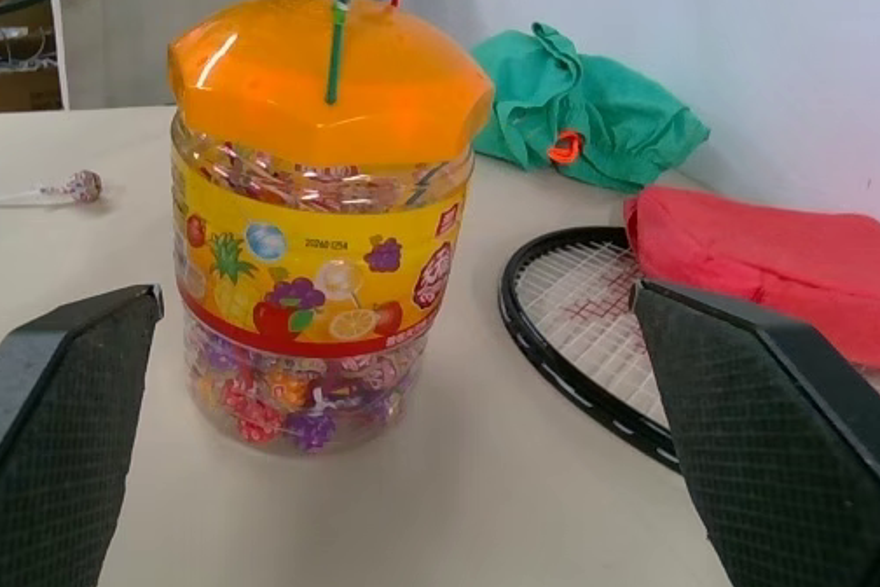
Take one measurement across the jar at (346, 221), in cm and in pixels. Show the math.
Real span ~ 13.3 cm
Edge pixels: (176, 226), (460, 218)
Span in the image = sqrt((460 - 176)**2 + (226 - 218)**2) = 284 px
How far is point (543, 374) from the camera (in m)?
0.42
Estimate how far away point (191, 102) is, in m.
0.28
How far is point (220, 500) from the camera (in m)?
0.33
